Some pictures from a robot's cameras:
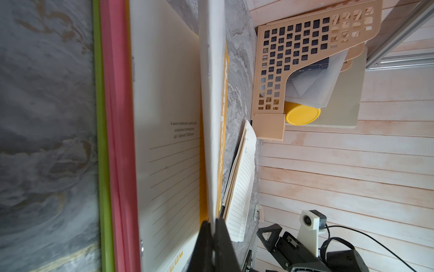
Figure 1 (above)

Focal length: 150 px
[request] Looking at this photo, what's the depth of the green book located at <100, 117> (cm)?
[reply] ~9.0 centimeters
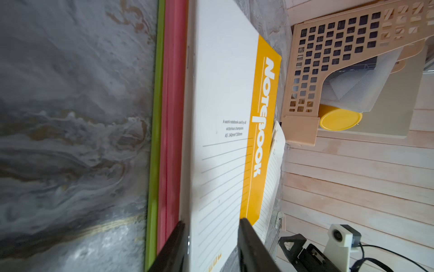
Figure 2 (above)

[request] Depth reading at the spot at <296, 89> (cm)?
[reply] ~42.4 centimeters
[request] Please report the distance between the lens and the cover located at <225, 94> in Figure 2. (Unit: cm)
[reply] ~11.3 centimeters
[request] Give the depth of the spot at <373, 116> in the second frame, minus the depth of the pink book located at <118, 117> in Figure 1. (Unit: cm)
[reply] 37.5 centimeters
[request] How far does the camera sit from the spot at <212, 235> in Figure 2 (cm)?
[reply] ~11.7 centimeters
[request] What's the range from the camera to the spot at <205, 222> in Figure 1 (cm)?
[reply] ~8.7 centimeters
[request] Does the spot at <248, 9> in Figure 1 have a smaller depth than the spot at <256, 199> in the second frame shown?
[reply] No
